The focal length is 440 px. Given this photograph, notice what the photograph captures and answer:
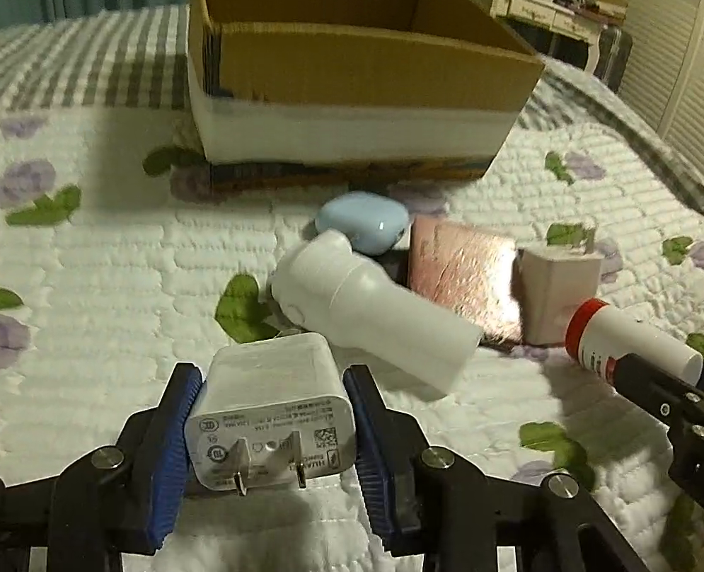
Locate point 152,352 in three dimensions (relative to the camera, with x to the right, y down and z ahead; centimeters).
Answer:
(-8.4, 2.9, 17.2)

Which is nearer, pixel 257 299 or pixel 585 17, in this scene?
pixel 257 299

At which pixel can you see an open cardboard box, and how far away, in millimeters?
[358,65], 195 millimeters

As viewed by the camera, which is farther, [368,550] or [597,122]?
[597,122]

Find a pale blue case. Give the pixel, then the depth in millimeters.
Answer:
[361,224], 236 millimeters

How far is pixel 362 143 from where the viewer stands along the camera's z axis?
0.240 m

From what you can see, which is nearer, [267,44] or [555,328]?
[267,44]

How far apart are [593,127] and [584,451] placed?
0.364 metres

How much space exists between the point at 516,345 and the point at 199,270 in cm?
17.0

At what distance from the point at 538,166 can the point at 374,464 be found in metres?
0.335

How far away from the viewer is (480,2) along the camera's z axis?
159.8 centimetres

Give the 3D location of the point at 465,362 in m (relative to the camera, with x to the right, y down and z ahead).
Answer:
(0.046, 0.031, 0.172)

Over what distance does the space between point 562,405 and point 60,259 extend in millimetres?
261

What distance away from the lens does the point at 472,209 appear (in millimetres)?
297

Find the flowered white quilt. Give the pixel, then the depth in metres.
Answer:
(4, 277), 0.168 metres

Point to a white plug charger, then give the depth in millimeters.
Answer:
[269,408], 90 millimeters

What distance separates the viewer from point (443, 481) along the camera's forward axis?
74mm

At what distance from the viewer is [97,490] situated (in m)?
0.061

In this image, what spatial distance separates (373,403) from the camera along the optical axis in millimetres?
100

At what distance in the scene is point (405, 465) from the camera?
7.9 centimetres

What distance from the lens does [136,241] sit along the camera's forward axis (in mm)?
210
